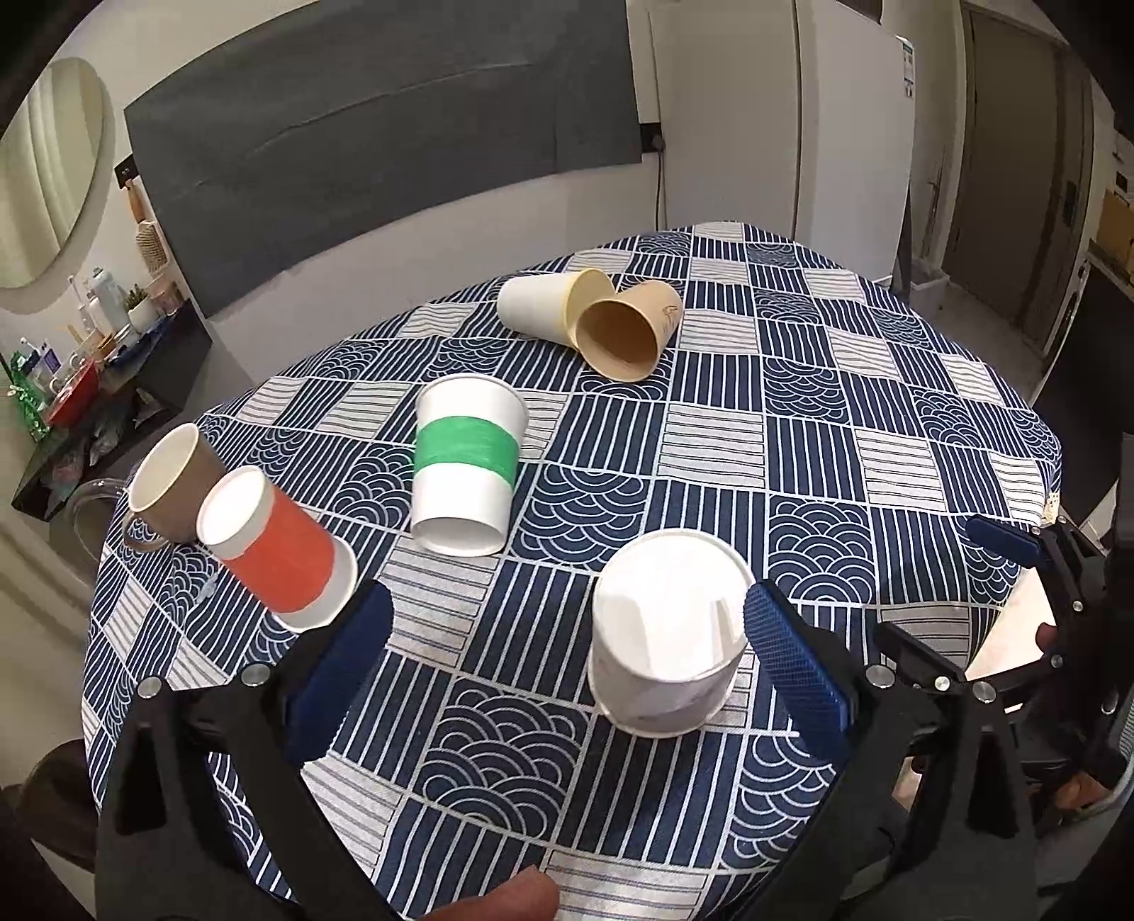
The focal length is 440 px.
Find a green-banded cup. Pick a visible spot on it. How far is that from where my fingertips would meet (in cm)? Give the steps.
Where the fingertips would meet: pixel (564, 576), depth: about 13.1 cm
Green-banded cup: pixel (465, 468), depth: about 22.4 cm
Ahead = object depth - fingertip depth = 22.4 - 13.1 = 9.3 cm
Right of the fingertips: about -5.2 cm
Down from the fingertips: about -3.1 cm
Total distance = sqrt(ahead^2 + right^2 + down^2) = sqrt(9.3^2 + (-5.2)^2 + (-3.1)^2) = 11.1 cm
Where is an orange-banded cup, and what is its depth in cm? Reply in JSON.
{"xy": [281, 550], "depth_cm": 19.2}
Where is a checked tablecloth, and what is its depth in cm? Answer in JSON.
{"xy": [816, 426], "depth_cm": 28.7}
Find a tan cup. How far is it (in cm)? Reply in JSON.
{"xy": [628, 337], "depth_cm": 34.6}
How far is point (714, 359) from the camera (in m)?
0.351
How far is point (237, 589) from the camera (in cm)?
24.7
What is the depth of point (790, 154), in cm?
61.4
